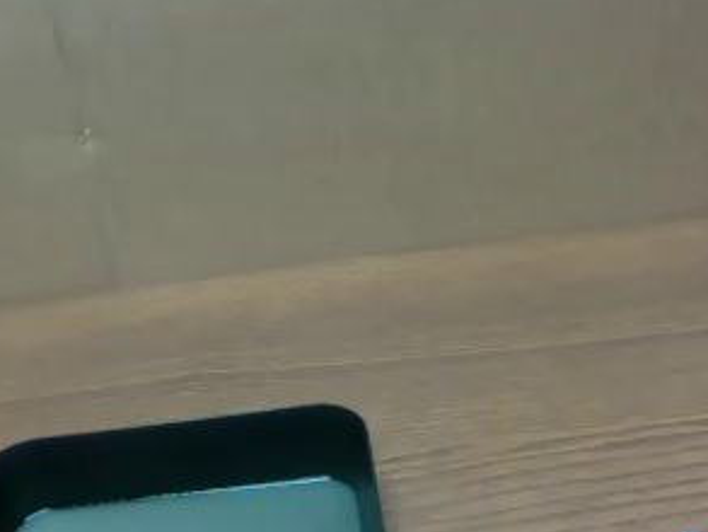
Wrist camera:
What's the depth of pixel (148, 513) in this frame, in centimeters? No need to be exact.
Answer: Depth: 37 cm.
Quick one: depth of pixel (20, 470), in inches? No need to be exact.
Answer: 14 in from the camera.
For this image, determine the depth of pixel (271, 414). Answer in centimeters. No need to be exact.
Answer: Around 37 cm.
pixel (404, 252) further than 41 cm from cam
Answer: yes
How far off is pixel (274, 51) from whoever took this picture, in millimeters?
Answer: Roughly 578 mm.
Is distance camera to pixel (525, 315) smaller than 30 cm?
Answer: no
